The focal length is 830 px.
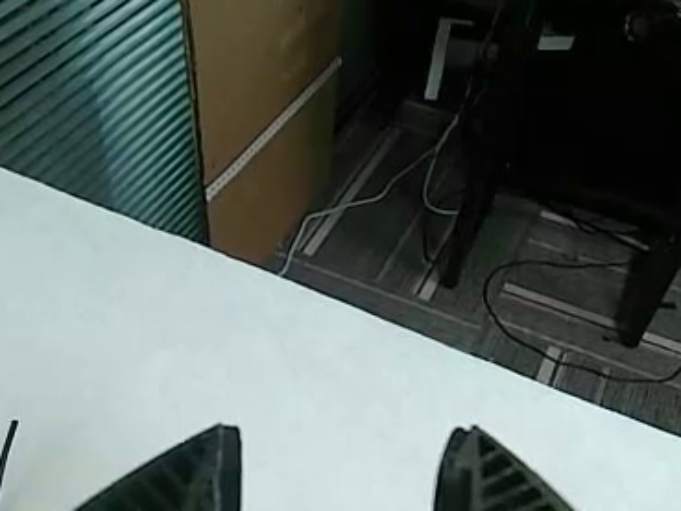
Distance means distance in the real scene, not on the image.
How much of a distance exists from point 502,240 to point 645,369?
354 millimetres

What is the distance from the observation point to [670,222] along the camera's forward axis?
4.484ft

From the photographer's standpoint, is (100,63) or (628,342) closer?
(100,63)

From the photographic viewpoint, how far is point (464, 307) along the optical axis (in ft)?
4.809

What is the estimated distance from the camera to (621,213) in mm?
1487

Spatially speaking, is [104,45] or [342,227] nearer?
[104,45]

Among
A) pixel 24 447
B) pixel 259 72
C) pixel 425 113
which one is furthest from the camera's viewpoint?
pixel 425 113

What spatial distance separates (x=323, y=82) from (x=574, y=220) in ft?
1.792

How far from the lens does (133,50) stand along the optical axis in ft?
3.525

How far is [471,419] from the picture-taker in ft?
1.520

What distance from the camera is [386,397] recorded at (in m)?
0.470

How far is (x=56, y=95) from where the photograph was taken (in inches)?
38.51

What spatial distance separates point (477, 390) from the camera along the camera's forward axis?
478 mm

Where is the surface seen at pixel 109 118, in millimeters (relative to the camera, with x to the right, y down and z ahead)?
(-299, -176, 1081)

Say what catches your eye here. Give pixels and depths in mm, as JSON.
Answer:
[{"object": "brown panel", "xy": [259, 10], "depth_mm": 1273}]

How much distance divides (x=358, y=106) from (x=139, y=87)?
0.803 metres

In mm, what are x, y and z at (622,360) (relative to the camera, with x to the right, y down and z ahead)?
(465, 175, 1397)

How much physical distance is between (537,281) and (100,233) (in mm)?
1098
